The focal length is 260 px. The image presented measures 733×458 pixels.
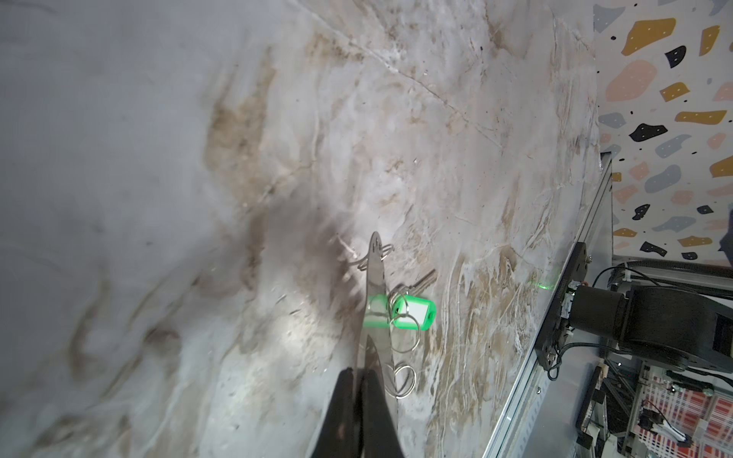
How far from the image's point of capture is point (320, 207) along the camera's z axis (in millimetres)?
133

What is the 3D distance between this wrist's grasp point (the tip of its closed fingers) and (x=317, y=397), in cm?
6.7

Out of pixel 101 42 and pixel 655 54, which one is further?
pixel 655 54

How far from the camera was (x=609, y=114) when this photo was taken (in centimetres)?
47.6

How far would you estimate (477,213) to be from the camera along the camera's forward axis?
227 mm

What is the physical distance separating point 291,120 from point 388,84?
67 mm

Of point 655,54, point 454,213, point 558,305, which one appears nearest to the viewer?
point 454,213

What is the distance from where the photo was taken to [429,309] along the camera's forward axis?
0.193m

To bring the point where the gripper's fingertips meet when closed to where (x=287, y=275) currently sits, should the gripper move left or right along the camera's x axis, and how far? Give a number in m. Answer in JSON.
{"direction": "left", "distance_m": 0.037}

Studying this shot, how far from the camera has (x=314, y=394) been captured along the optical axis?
0.145m

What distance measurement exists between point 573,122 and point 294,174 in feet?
1.356

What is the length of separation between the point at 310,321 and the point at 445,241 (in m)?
0.120

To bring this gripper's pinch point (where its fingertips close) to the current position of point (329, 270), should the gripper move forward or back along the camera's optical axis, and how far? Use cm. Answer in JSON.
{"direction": "forward", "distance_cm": 4.6}

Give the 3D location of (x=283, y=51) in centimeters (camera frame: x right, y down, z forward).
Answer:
(-3.5, -7.7, 11.4)

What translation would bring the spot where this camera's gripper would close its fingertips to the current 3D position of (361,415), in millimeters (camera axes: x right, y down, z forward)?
(0, -4, -24)

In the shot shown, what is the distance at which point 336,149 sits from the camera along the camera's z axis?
0.444ft

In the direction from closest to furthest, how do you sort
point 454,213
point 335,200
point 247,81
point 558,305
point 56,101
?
point 56,101 < point 247,81 < point 335,200 < point 454,213 < point 558,305

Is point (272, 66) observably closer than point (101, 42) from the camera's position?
No

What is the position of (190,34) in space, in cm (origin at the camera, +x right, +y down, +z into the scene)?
(-6.3, -7.0, 9.4)

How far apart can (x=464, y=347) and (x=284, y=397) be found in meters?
0.172

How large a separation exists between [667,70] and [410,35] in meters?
0.526

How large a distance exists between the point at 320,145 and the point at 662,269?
0.872m

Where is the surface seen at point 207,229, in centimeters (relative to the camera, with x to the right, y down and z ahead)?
(-6.3, -0.3, 10.4)

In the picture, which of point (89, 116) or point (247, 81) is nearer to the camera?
point (89, 116)

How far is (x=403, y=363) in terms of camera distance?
189 mm

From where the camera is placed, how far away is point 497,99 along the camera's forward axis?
0.738 feet

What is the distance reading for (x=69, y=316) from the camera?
0.274 ft
